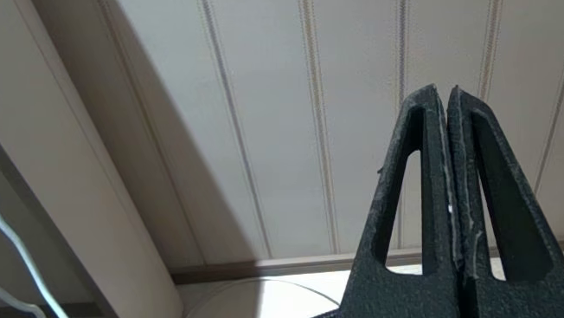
In this picture, how far from the camera is the spot at (x=18, y=103)? Answer in a sentence. -> The camera depth at the spot at (x=18, y=103) is 25 in.
What's the distance to the spot at (x=131, y=218) from the camera position? Answer in a sentence. -> The range from the camera to the spot at (x=131, y=218) is 36 in.
Tell me how much more distant the spot at (x=88, y=158) is than the spot at (x=507, y=66). Answer in a sentence. -> The distance from the camera to the spot at (x=88, y=158) exceeds that to the spot at (x=507, y=66) by 4 in.
From where this photo was taken, how far away is the spot at (x=294, y=78)? Answer in a sentence. -> The spot at (x=294, y=78) has a depth from the camera of 29 in.
The spot at (x=66, y=17) is how far from the camera? Answer in a sentence. -> The spot at (x=66, y=17) appears at a camera distance of 29 in.
Find the depth of the spot at (x=173, y=5). Answer in a sentence. -> Relative to the camera, the spot at (x=173, y=5) sits at a depth of 27 in.
